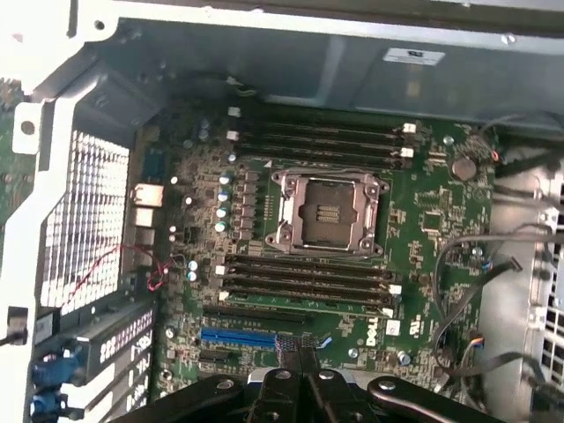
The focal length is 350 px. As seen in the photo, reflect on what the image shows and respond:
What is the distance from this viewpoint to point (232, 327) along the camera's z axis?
0.312 m

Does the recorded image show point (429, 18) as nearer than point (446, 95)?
Yes

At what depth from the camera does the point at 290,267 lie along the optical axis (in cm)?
30.7

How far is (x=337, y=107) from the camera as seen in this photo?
0.986 ft

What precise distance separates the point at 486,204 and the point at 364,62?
0.181m

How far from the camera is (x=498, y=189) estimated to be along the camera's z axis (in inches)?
12.47

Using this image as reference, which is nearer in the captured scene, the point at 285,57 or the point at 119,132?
the point at 285,57

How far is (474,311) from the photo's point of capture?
304 millimetres

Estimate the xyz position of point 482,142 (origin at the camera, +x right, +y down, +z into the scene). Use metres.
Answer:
(0.176, -0.064, 0.302)

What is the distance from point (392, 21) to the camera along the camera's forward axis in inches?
6.14

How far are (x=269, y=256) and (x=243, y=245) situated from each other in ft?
0.082

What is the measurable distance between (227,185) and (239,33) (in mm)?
144

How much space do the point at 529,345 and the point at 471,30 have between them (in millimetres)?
297

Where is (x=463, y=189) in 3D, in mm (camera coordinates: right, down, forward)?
(160, -23, 304)

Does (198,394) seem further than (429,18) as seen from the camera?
No

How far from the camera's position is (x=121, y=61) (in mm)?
195

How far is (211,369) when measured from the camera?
31.2 centimetres

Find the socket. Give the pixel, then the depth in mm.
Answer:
(326, 215), 305 mm
